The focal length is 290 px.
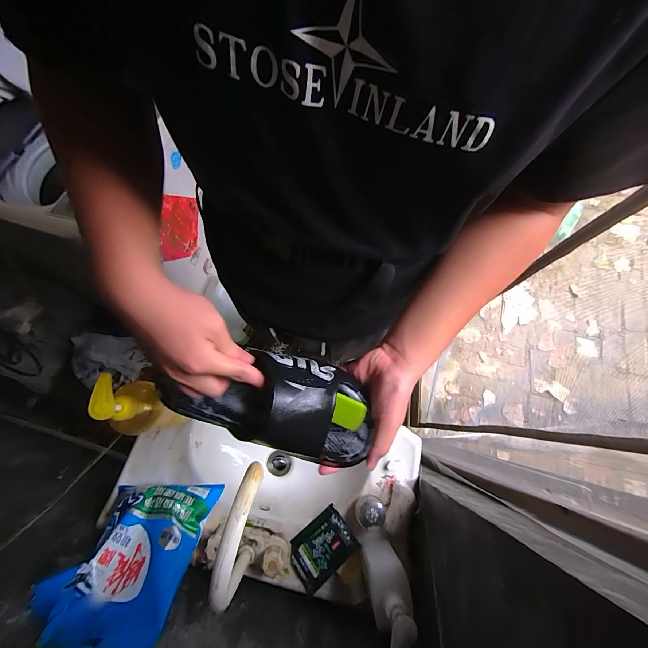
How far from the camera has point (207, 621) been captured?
43.2 centimetres

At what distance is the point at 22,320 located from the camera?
2.612 feet

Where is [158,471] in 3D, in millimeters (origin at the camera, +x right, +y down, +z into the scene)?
(-339, 301, 595)

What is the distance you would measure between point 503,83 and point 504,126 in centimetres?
2.2

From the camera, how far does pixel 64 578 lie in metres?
0.40

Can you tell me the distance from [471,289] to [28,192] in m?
1.14

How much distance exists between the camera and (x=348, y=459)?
35.3 centimetres

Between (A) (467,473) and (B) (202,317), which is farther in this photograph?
(A) (467,473)

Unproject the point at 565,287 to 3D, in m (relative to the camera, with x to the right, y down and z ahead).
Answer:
(1.323, -0.203, 1.591)

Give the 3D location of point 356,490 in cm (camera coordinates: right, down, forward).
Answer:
(6.9, 35.4, 61.8)

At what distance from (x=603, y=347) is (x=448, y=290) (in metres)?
1.69

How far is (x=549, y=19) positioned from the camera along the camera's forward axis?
0.445 feet

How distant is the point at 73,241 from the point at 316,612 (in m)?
1.52

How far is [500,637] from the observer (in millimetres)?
303

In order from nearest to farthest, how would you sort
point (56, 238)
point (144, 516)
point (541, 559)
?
point (541, 559)
point (144, 516)
point (56, 238)

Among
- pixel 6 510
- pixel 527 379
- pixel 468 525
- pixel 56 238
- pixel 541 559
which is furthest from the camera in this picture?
pixel 527 379

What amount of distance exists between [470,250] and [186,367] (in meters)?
0.33

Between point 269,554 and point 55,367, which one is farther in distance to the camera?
point 55,367

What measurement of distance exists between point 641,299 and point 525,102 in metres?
2.07

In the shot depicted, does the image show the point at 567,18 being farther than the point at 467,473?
No

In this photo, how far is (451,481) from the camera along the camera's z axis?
25.67 inches

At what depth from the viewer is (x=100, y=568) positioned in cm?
41.9

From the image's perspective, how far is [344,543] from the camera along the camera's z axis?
21.90 inches
